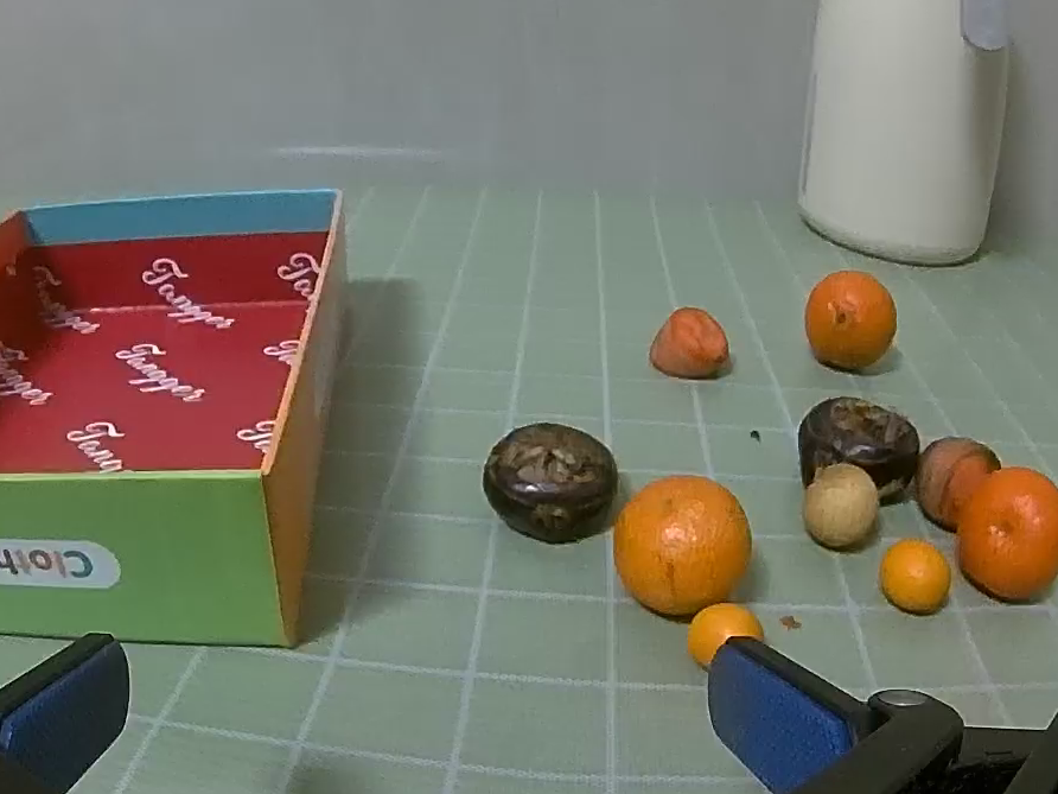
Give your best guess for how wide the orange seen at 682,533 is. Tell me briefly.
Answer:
Maybe 3.9 cm.
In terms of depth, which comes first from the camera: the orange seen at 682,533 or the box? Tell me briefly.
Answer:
the orange
